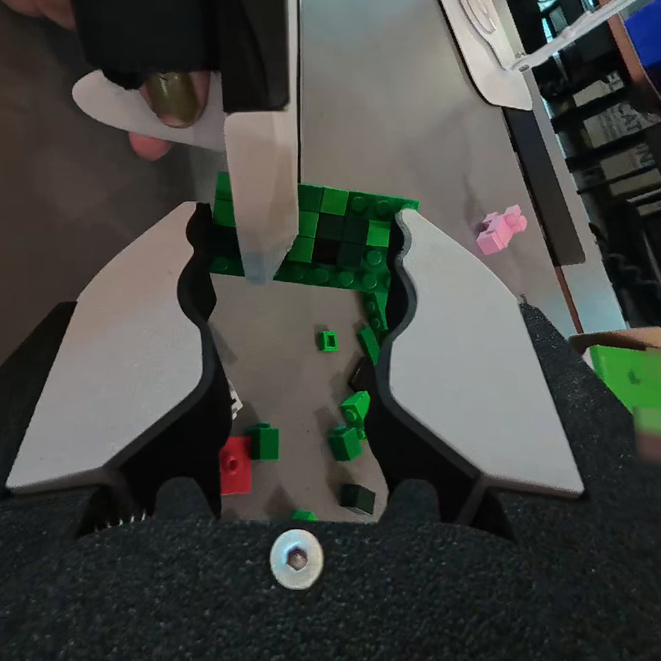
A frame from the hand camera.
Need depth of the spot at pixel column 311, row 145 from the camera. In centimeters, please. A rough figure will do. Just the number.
21
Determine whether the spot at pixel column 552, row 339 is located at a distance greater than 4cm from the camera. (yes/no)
Yes
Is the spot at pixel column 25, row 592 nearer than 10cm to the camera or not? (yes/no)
Yes
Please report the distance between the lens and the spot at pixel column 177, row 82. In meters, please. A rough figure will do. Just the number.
0.09
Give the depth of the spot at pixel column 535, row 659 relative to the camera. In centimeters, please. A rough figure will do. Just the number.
5
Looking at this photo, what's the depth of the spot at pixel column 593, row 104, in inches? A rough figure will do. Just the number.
66
